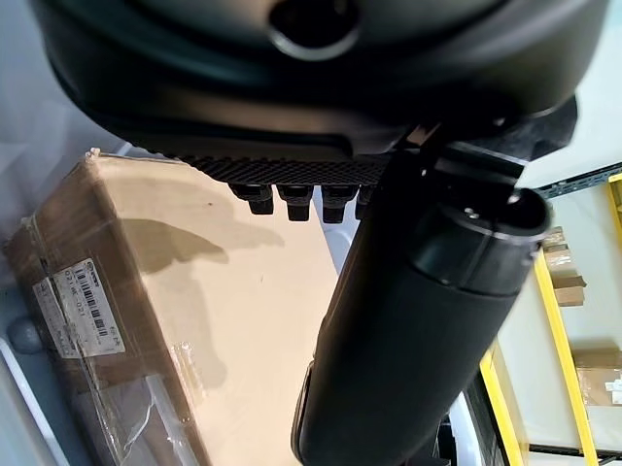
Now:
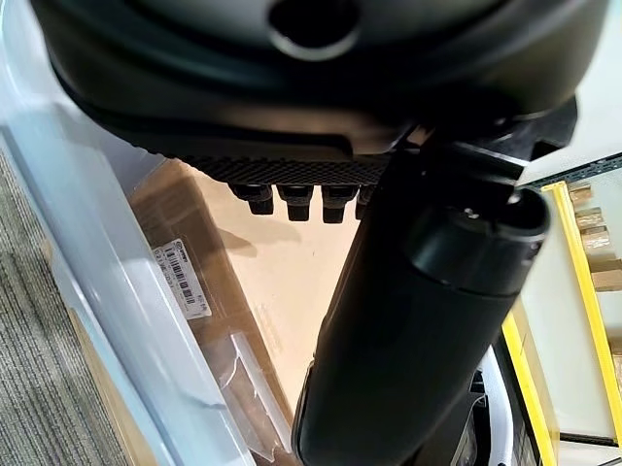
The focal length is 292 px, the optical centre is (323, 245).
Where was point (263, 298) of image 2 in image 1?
[187, 332]
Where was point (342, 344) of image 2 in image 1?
on the gripper
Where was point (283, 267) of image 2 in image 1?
[216, 294]
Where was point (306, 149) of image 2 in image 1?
on the gripper
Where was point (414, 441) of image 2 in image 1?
on the gripper
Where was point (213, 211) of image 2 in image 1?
[125, 228]
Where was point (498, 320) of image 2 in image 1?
on the gripper
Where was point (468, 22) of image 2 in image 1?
on the gripper
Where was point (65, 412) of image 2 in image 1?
out of view
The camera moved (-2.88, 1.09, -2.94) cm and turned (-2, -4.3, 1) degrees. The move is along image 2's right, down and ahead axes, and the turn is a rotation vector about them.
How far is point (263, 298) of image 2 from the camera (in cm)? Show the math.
Match in image 1: (187, 332)
Lens distortion: small
Corrected for the turn = (187, 332) rotated by (2, 4.3, -1) degrees = (215, 321)
Shift in x = 215 - 263 = -48 px
Pixels from centre = 215 - 323 = -108 px
Depth = (focal length × move right - pixels from centre × move ahead) / shift = (292 × (-2.88) - (-108) × (-2.94)) / (-48) = (-840.96 - 317.52) / (-48) = -1158.48 / (-48) = 24.1 cm
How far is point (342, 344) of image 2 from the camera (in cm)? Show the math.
Match in image 1: it moves with the camera, so can't triangulate
Depth by eye ≈ 6.4 cm
